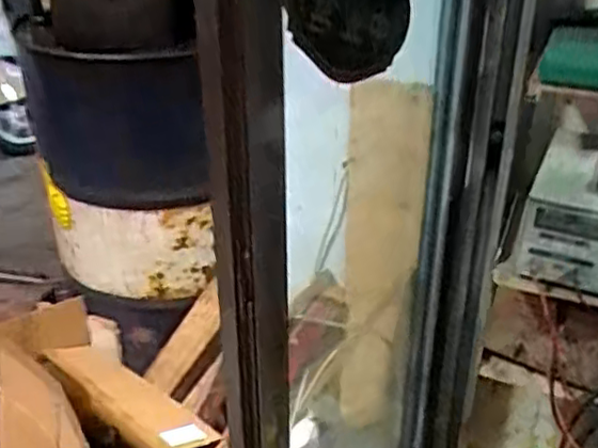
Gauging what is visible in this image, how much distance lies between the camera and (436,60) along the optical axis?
127.6 cm

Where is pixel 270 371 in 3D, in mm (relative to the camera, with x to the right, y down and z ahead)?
(-43, 227, 1093)

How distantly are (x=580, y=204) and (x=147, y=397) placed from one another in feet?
3.13

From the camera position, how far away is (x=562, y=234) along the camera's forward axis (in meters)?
1.06

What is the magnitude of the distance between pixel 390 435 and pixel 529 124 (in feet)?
2.55

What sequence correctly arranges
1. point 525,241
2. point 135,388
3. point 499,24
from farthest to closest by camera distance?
1. point 135,388
2. point 499,24
3. point 525,241

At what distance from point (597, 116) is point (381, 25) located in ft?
2.32

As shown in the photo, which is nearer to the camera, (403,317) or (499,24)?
(499,24)

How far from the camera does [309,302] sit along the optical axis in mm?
1487

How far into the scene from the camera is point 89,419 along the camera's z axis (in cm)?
158.4

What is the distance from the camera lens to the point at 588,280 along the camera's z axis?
1.08 metres

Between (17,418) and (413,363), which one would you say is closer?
(17,418)

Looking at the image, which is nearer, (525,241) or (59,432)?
(525,241)

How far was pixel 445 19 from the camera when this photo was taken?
1.24 meters

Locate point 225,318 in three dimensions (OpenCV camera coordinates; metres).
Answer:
(-0.150, 0.194, 1.462)

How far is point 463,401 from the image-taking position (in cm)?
161.9

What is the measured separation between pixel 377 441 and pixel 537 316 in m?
0.57

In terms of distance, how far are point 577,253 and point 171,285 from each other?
0.88 metres

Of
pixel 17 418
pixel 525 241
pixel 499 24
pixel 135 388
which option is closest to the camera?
pixel 525 241

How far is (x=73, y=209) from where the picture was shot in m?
1.49

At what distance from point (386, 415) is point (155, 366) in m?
0.55

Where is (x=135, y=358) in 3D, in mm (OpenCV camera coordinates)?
(-389, 320, 1692)

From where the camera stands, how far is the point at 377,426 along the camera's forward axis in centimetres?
163.1
